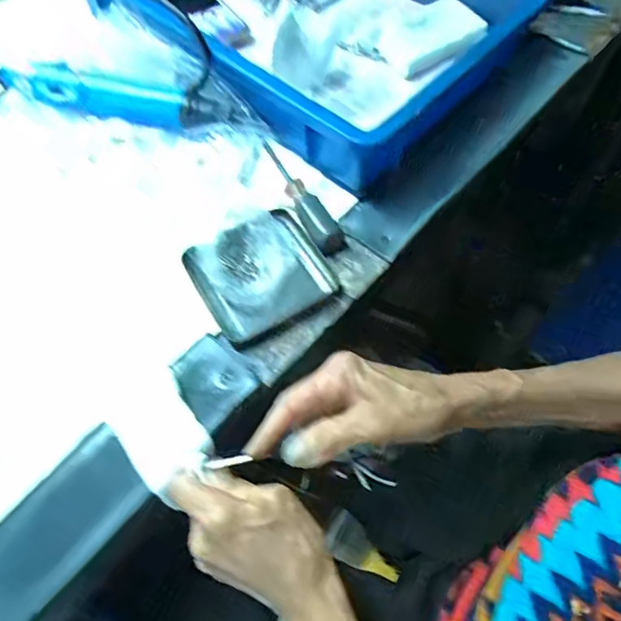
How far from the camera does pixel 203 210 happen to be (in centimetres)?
44.4

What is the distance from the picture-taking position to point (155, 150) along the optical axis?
457mm

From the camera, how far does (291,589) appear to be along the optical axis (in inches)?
10.88

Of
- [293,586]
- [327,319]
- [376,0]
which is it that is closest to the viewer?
[293,586]

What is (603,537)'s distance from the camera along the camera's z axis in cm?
27.3

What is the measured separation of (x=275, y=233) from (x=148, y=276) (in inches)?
4.81

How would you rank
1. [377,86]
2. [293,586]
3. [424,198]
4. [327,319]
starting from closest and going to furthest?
[293,586] < [327,319] < [424,198] < [377,86]

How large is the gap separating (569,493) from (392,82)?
40.7 cm

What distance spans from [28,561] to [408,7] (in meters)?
0.64

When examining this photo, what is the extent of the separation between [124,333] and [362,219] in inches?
8.81

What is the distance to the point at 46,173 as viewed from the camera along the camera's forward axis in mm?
454

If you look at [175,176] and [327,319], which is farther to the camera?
[175,176]

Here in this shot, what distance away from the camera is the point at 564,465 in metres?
0.40

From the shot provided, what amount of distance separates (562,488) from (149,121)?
1.461 ft

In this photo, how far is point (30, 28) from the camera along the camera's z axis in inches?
24.81

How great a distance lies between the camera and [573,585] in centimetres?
27.7

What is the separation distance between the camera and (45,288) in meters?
0.42

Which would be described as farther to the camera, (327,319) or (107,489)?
(327,319)

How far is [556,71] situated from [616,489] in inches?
17.19

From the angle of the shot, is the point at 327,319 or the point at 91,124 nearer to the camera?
the point at 327,319

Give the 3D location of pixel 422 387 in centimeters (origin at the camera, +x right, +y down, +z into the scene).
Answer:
(6.6, 4.5, 29.5)

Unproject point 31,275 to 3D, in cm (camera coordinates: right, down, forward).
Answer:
(-23.3, -3.0, 41.9)

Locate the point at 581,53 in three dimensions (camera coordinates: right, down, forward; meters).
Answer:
(0.297, -0.282, 0.549)
